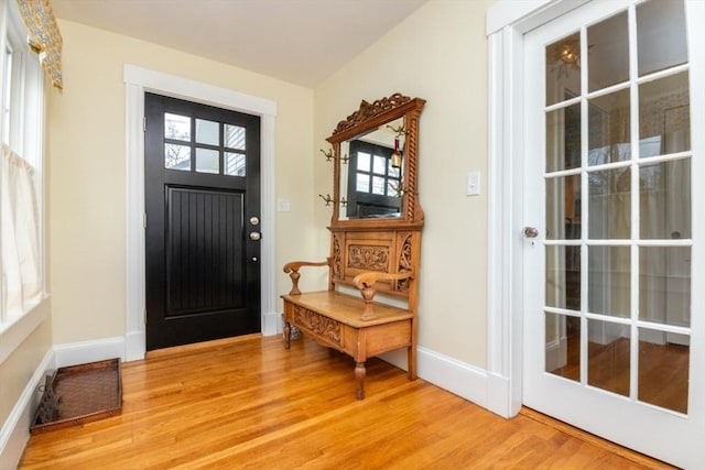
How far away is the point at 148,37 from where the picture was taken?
2.40 meters

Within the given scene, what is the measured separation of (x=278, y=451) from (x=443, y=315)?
3.63 ft

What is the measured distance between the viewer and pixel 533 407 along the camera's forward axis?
1.65 metres

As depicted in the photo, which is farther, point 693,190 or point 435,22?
point 435,22

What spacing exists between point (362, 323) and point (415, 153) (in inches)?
42.6

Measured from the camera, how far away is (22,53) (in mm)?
1755

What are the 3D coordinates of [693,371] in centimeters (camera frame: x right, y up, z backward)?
(125, -50, -121)

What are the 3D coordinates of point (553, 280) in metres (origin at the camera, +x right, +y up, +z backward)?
(0.98, -0.22, -1.62)

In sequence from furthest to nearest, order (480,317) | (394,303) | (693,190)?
1. (394,303)
2. (480,317)
3. (693,190)

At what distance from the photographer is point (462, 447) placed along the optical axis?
1.38m

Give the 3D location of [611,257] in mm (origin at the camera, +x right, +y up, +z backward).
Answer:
(1113, -95, -1422)

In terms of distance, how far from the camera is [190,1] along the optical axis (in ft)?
6.61

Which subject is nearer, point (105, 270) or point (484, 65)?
point (484, 65)

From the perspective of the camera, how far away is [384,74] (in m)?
2.39

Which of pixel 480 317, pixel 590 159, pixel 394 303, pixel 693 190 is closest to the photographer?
pixel 693 190

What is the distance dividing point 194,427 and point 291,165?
86.8 inches

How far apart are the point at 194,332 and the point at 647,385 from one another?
278 cm

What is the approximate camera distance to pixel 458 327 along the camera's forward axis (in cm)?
186

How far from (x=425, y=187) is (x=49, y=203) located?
2403 mm

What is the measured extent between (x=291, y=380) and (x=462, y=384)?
3.27 feet

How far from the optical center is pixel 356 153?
8.49 feet

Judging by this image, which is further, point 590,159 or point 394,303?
point 394,303

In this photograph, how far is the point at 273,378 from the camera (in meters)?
2.05
